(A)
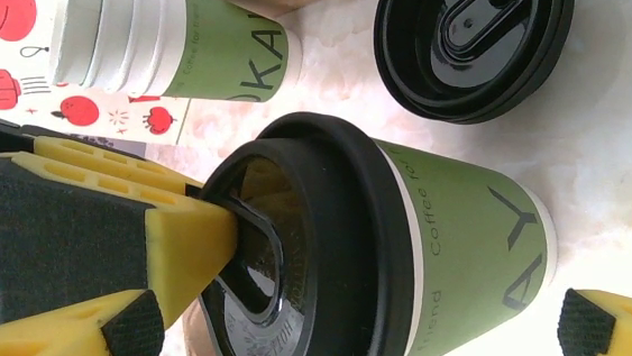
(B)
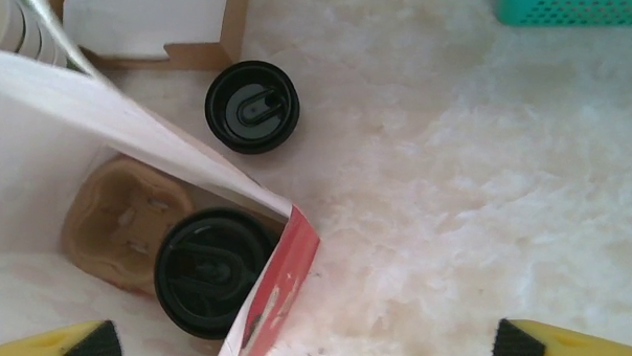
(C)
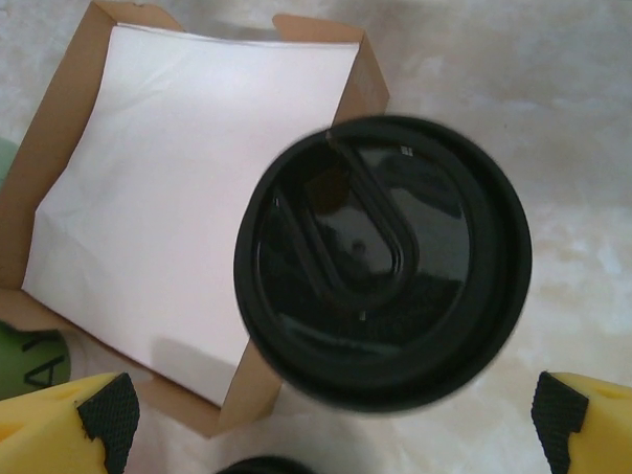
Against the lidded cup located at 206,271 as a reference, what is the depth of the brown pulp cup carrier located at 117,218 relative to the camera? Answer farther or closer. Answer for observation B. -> farther
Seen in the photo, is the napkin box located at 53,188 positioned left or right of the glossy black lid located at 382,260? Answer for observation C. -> left
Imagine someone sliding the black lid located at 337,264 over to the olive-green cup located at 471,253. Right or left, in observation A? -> right
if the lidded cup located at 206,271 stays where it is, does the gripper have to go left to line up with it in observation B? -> Yes
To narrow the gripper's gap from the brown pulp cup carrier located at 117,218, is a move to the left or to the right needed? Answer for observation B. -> left
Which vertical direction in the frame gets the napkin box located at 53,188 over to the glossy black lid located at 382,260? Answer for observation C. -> down
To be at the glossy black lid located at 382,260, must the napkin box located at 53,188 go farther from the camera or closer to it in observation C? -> closer
